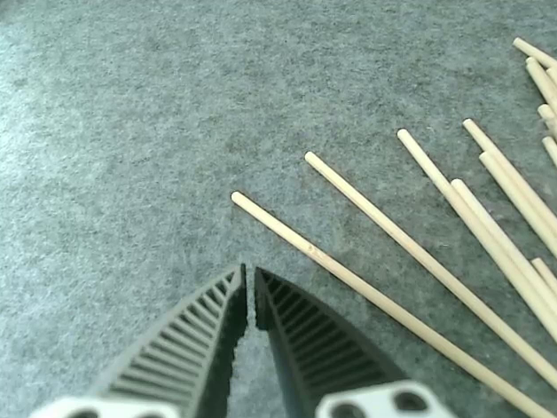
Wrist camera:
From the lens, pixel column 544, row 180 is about 0.19 m away.
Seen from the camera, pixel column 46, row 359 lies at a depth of 0.18 m.
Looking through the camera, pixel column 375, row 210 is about 0.19 m away.
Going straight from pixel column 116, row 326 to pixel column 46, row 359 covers 0.03 m.
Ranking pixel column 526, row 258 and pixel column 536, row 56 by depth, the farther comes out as pixel column 536, row 56.
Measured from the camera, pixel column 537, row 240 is 0.18 m away.
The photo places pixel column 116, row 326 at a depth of 0.18 m.
